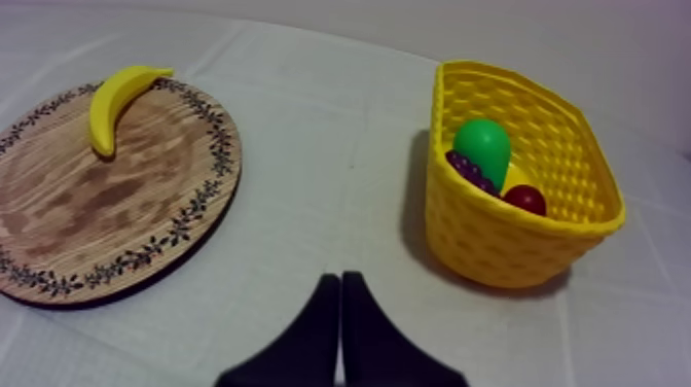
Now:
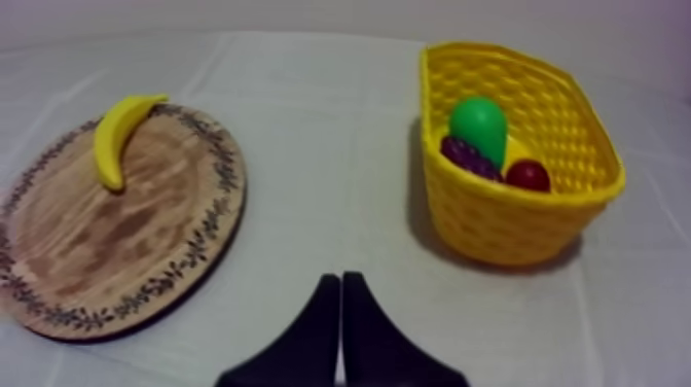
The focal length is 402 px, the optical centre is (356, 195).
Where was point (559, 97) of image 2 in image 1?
[566, 131]
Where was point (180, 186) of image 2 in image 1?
[172, 163]
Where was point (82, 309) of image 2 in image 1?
[51, 272]
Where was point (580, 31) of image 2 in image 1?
[589, 71]
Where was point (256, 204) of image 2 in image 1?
[247, 192]
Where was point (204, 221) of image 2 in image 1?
[192, 201]
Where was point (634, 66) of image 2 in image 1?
[637, 113]
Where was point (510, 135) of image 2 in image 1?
[511, 161]
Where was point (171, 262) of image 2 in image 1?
[151, 237]
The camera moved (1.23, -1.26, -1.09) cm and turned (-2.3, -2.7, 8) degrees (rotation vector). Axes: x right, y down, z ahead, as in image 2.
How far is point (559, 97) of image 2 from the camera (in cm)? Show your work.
Same point in image 1: (566, 131)
Lens distortion: too large to triangulate
Depth ≈ 39.6 cm
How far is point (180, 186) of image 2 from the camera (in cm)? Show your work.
Same point in image 1: (172, 163)
Lens distortion: too large to triangulate
Depth ≈ 37.0 cm
